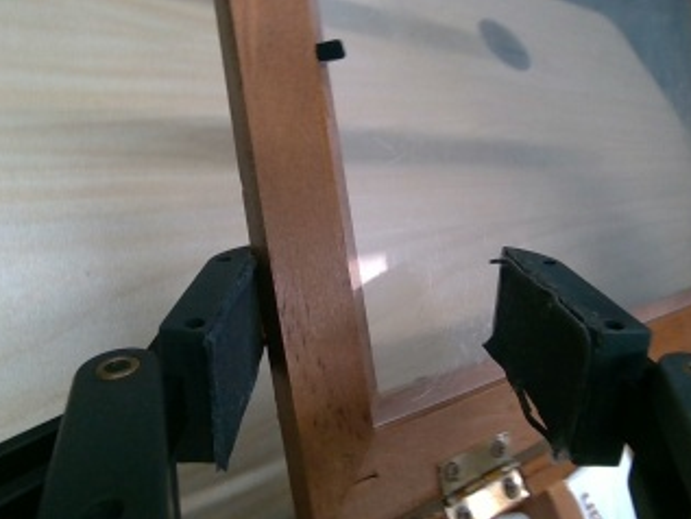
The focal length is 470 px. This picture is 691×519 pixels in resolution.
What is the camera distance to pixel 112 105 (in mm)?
163

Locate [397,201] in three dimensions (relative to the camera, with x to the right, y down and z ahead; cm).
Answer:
(2.3, -2.6, 21.3)

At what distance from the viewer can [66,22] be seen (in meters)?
0.169

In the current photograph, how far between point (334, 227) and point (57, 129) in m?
0.113

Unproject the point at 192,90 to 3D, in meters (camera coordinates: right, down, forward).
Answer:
(-0.060, -0.066, 0.184)

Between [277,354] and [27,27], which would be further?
[27,27]

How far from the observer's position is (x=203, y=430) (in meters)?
0.069

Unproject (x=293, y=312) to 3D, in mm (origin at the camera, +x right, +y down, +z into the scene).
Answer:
(-9, 9, 83)

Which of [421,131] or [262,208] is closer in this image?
[262,208]

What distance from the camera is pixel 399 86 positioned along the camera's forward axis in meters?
0.256

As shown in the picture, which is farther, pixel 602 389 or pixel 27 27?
pixel 27 27

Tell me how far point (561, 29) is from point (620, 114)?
94 millimetres

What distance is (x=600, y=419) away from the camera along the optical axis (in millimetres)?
70

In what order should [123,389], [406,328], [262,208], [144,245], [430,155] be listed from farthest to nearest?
[430,155], [406,328], [144,245], [262,208], [123,389]

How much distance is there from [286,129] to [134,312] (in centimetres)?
8.2

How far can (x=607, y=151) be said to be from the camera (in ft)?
1.169

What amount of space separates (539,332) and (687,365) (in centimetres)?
2.1

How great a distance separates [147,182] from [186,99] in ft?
0.141

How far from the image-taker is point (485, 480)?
0.360ft

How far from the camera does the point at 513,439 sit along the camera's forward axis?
0.377ft

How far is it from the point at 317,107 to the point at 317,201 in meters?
0.019

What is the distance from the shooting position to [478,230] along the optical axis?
0.765 feet

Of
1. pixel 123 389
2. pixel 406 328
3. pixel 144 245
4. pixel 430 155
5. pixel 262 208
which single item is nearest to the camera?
pixel 123 389
